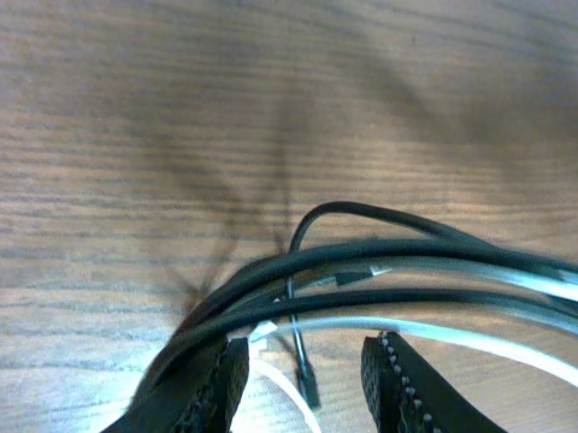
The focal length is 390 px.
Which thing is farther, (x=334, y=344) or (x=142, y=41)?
(x=334, y=344)

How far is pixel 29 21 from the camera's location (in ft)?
0.596

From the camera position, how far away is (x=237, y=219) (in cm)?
20.6

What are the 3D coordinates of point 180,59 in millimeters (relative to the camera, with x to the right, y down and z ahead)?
(-55, -80, 200)

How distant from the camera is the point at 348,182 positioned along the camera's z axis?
0.225 metres

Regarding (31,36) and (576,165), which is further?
(576,165)

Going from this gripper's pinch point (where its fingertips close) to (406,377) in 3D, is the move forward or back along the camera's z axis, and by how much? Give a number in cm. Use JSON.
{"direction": "back", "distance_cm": 2.5}

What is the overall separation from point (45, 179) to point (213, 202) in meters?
0.076

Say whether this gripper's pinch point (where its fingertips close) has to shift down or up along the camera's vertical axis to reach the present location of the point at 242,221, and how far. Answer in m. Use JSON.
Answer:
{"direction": "up", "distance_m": 0.031}

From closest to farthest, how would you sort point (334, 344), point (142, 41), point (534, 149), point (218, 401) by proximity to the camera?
point (218, 401) → point (142, 41) → point (334, 344) → point (534, 149)

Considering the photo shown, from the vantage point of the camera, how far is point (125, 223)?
191 mm

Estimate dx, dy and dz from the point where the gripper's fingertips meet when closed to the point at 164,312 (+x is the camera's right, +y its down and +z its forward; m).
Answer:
(-0.064, 0.013, 0.099)

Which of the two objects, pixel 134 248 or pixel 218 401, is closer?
pixel 218 401

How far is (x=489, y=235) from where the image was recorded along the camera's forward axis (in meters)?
0.253

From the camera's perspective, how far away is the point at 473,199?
0.250 metres

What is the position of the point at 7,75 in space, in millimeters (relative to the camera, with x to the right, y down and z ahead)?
(-126, -63, 179)

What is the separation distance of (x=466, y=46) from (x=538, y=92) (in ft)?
0.221

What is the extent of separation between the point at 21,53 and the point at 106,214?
0.081 metres

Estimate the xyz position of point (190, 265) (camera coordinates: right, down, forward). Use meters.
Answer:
(-0.049, 0.025, 0.199)

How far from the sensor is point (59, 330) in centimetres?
18.1

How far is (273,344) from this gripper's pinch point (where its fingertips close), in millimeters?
120

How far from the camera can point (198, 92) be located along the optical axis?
0.664 ft

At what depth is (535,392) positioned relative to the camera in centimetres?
26.0

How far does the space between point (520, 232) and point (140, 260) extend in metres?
0.241

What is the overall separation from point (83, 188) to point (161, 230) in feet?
0.131

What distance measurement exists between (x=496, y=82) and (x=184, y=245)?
22.9 centimetres

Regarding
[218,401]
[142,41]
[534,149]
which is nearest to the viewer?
[218,401]
